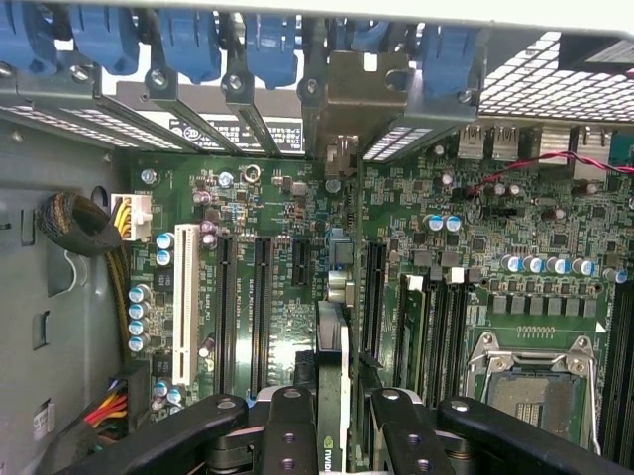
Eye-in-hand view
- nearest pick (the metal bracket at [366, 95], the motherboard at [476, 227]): metal bracket
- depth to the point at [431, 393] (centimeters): 22.2
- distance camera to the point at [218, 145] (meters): 0.189
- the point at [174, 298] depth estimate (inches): 8.1
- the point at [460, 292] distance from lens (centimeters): 21.7
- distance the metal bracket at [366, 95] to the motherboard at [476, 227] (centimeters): 14.4
